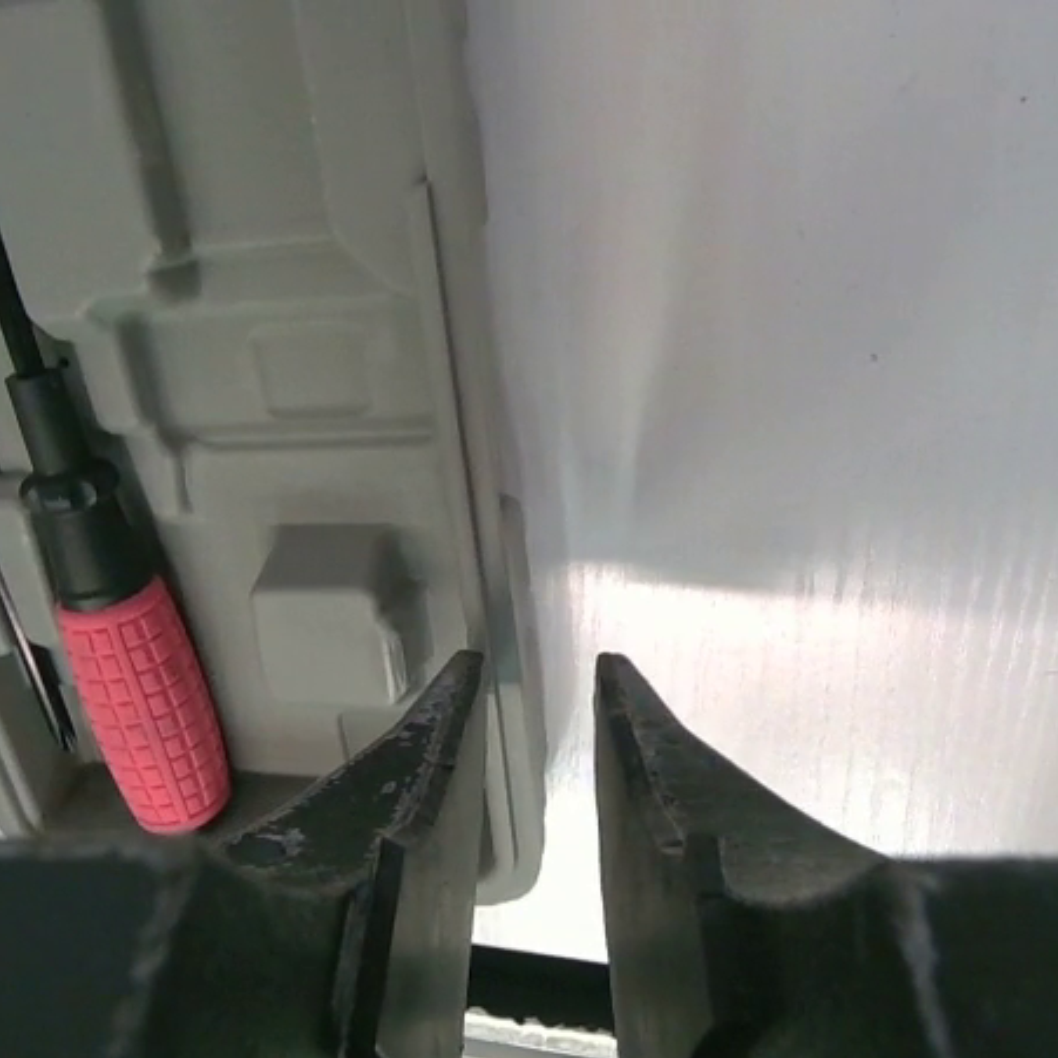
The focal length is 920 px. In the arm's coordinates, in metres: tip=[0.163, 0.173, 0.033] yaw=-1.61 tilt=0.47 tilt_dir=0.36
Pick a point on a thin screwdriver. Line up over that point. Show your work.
Thin screwdriver: pixel (127, 643)
Where the gripper would land: (564, 594)
Gap right in the image ≈ -0.078 m
Gap up in the image ≈ -0.006 m
Image right, in the arm's axes = (cos(yaw), sin(yaw)) = (cos(-1.61), sin(-1.61)) = (-0.039, -0.999)
Image up, in the arm's axes = (-sin(yaw), cos(yaw)) = (0.999, -0.039)
Move = gap right × image right + gap up × image up = -0.078 × (-0.039, -0.999) + (-0.006) × (0.999, -0.039) = (-0.003, 0.078) m
Target = tip + move = (0.163, 0.173) + (-0.003, 0.078) = (0.160, 0.251) m
Length of the move = √((-0.003)² + 0.078²) = 0.078 m
Lined up before the move (within 0.02 m)? 0.078 ≥ 0.02, so no
